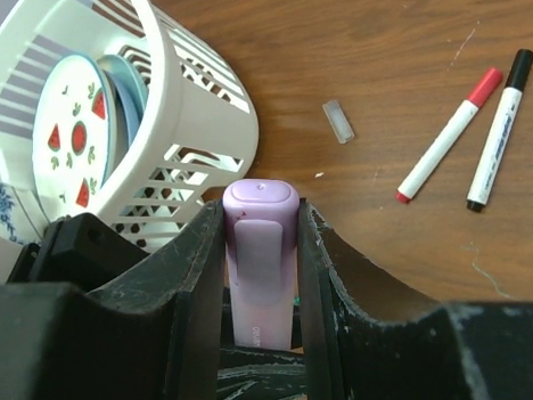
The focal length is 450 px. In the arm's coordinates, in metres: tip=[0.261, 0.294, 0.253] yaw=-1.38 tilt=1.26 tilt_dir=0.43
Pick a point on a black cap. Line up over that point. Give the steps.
Black cap: at (525, 56)
Going straight down, the gripper lands at: (459, 260)
Offset right in the picture ≈ 0.068 m
Offset up in the picture ≈ 0.139 m
Picture right, in the arm's axes = (cos(yaw), sin(yaw)) = (cos(-1.38), sin(-1.38)) = (0.190, -0.982)
Picture up, in the arm's axes = (-sin(yaw), cos(yaw)) = (0.982, 0.190)
Move = offset right × picture right + offset up × picture up = 0.068 × (0.190, -0.982) + 0.139 × (0.982, 0.190) = (0.149, -0.040) m
Target = tip + move = (0.261, 0.294) + (0.149, -0.040) = (0.410, 0.254) m
Length of the move = √(0.149² + (-0.040)²) = 0.154 m
Lined up before the move (within 0.02 m)? 0.154 ≥ 0.02, so no
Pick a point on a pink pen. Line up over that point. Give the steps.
Pink pen: at (260, 206)
Going straight down, the gripper lands at: (459, 260)
Offset right in the picture ≈ 0.011 m (as if seen from straight overhead; perspective puts the point's pixel left of the landing spot)
Offset up in the picture ≈ -0.002 m
Picture right, in the arm's axes = (cos(yaw), sin(yaw)) = (cos(-1.38), sin(-1.38)) = (0.190, -0.982)
Picture up, in the arm's axes = (-sin(yaw), cos(yaw)) = (0.982, 0.190)
Move = offset right × picture right + offset up × picture up = 0.011 × (0.190, -0.982) + (-0.002) × (0.982, 0.190) = (0.000, -0.011) m
Target = tip + move = (0.261, 0.294) + (0.000, -0.011) = (0.261, 0.283) m
Length of the move = √(0.000² + (-0.011)²) = 0.011 m
Lined up before the move (within 0.02 m)? 0.011 < 0.02, so yes
